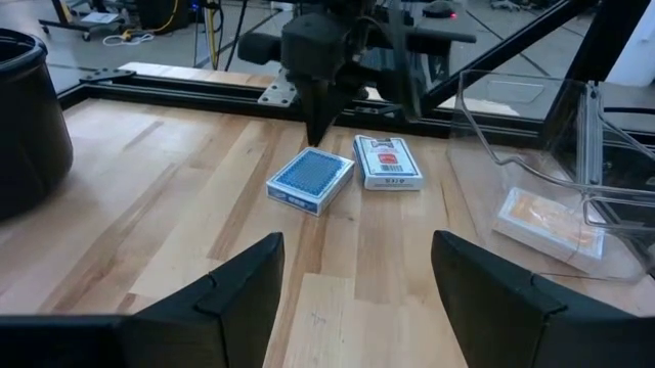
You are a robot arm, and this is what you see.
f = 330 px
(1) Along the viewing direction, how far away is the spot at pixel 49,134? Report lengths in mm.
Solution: Around 308 mm.
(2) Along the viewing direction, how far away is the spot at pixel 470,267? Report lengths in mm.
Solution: Around 82 mm.
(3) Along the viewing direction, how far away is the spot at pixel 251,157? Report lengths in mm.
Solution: Around 419 mm.
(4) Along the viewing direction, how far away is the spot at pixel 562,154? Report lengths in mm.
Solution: Around 452 mm.
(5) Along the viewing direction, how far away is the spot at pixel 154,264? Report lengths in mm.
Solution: Around 279 mm.
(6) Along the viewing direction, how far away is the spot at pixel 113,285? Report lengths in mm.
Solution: Around 260 mm.
